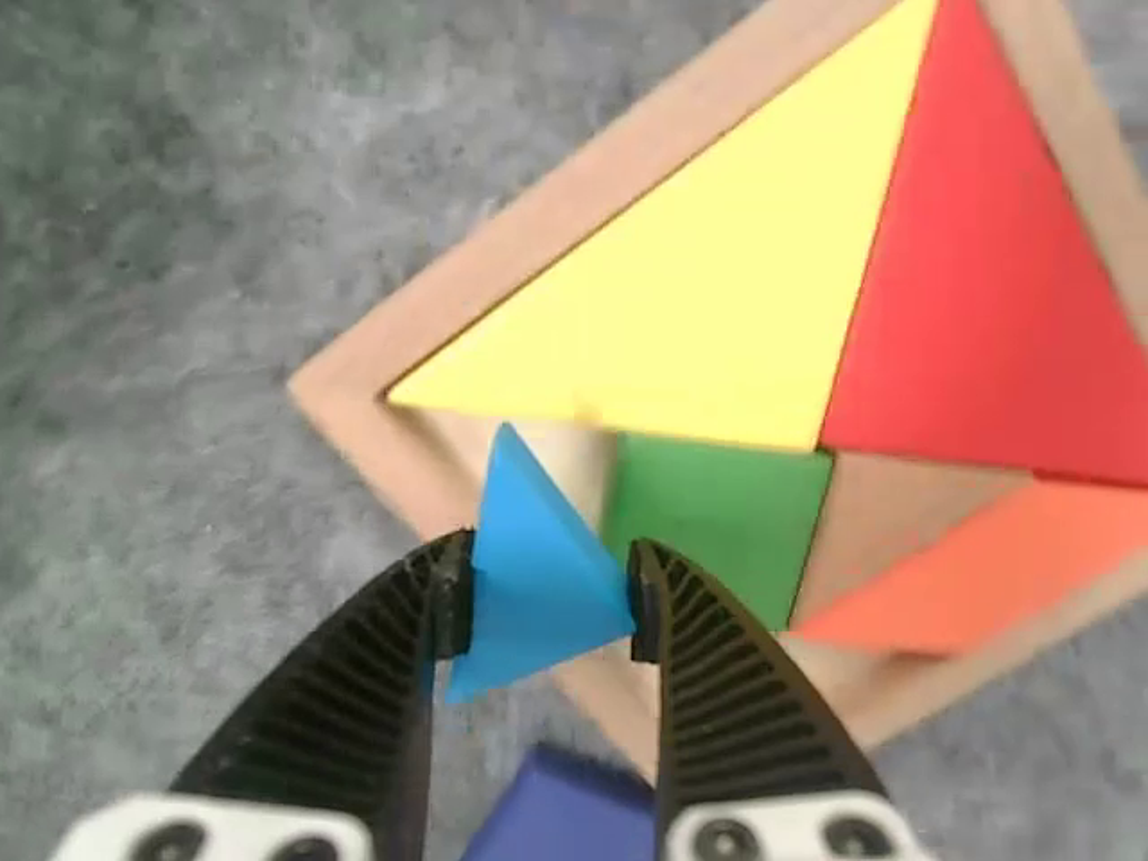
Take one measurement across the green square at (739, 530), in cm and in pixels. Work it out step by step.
Actual size ≈ 3.6 cm
Endpoints: (607, 506), (812, 544)
Size in the image = √((812 - 607)² + (544 - 506)²) = 208 px
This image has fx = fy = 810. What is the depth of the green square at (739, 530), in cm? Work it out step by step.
Depth = focal length · actual size / size in the image = 810 · 3.6 / 208 = 14.0 cm
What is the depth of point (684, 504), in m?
0.135
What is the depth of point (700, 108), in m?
0.114
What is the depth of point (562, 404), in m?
0.128
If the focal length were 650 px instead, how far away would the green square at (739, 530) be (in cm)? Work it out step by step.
Depth = focal length · actual size / size in the image = 650 · 3.6 / 208 = 11.2 cm
